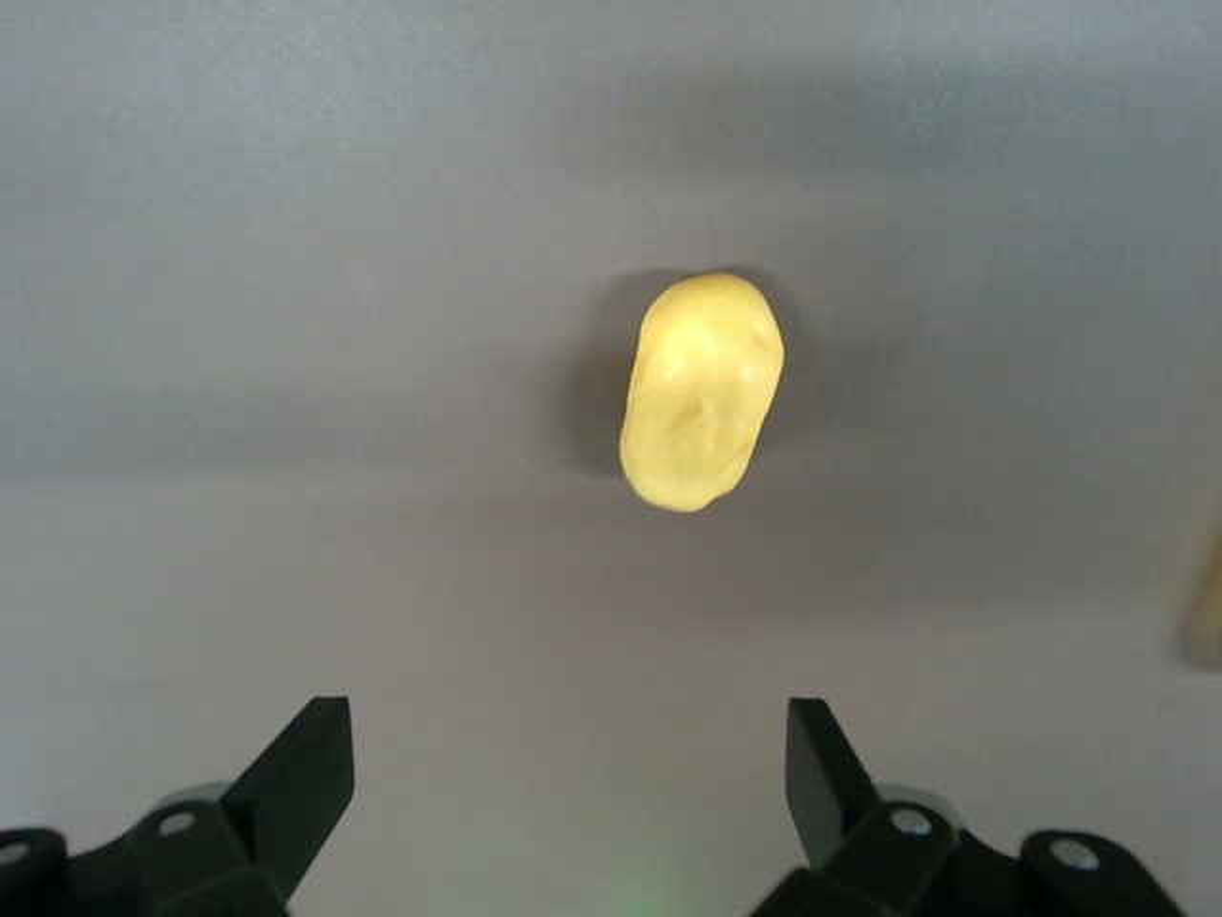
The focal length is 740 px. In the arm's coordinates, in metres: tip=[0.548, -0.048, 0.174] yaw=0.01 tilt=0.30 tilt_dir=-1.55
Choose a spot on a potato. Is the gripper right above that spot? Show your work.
Potato: pixel (699, 388)
Spot straight below the gripper: (590, 454)
Offset right in the image ≈ 0.041 m
Offset up in the image ≈ 0.044 m
Image right, in the arm's axes = (cos(yaw), sin(yaw)) = (cos(0.01), sin(0.01)) = (1.000, 0.010)
Image up, in the arm's axes = (-sin(yaw), cos(yaw)) = (-0.010, 1.000)
Move = offset right * image right + offset up * image up = 0.041 * (1.000, 0.010) + 0.044 * (-0.010, 1.000) = (0.041, 0.044) m
Target = tip + move = (0.548, -0.048) + (0.041, 0.044) = (0.589, -0.004) m
Distance to move = sqrt(0.041^2 + 0.044^2) = 0.060 m
Lined up (within 0.02 m)? 0.060 >= 0.02, so no
